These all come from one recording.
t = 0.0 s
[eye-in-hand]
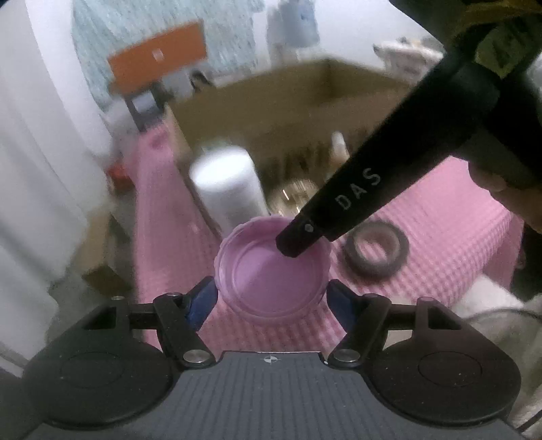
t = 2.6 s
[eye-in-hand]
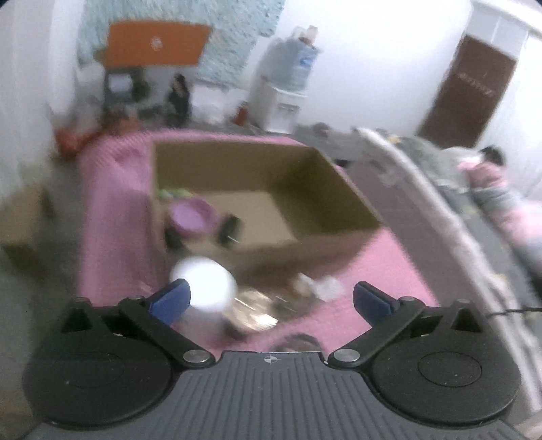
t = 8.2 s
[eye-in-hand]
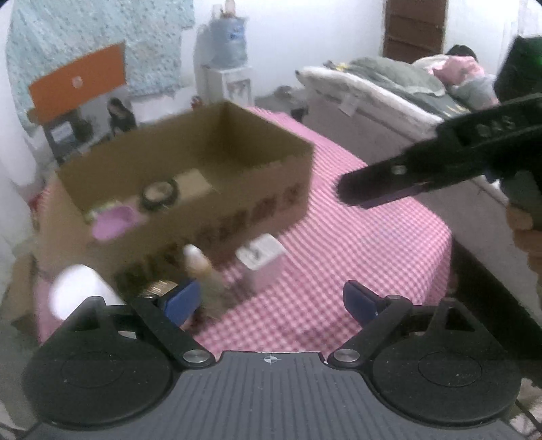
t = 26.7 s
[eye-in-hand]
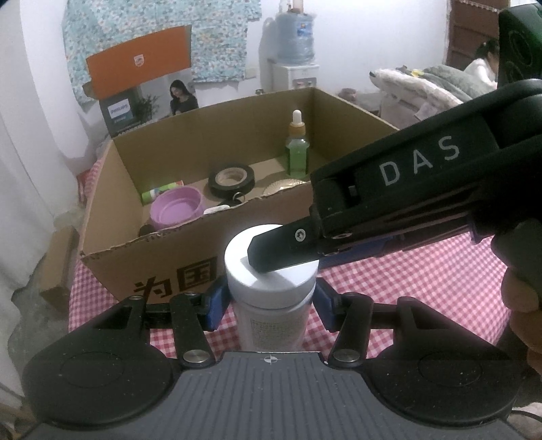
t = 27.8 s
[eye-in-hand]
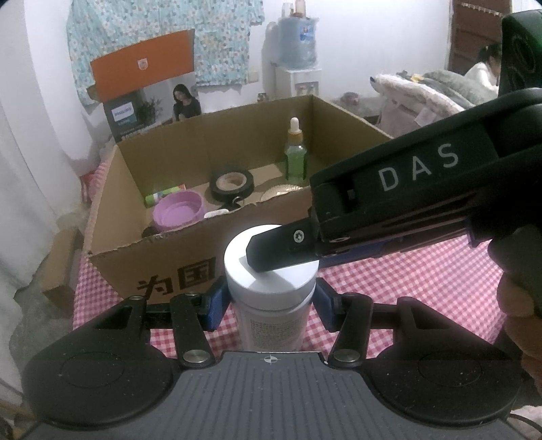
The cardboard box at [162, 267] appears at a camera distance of 17.9 centimeters.
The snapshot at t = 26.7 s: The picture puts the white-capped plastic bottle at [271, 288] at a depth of 10.7 centimeters.
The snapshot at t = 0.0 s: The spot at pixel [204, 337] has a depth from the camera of 20.9 centimeters.
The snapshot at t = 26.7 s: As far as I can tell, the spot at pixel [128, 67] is 74.3 centimeters from the camera.
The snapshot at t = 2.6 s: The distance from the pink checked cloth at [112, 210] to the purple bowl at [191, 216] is 13.9 centimeters.
